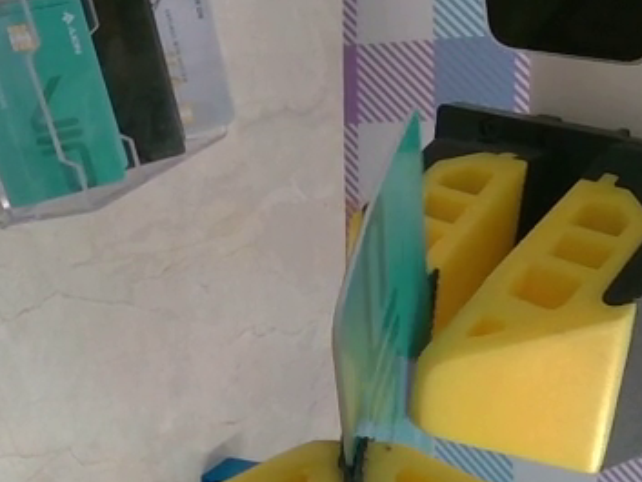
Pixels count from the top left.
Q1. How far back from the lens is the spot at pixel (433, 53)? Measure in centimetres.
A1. Roughly 77.0 cm.

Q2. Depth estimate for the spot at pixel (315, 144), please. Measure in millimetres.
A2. About 674 mm.

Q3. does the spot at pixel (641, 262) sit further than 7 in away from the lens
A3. No.

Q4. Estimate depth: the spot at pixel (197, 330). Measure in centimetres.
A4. It's roughly 50.4 cm from the lens.

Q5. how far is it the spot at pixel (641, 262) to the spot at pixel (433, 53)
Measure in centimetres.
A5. About 68.0 cm, straight-line.

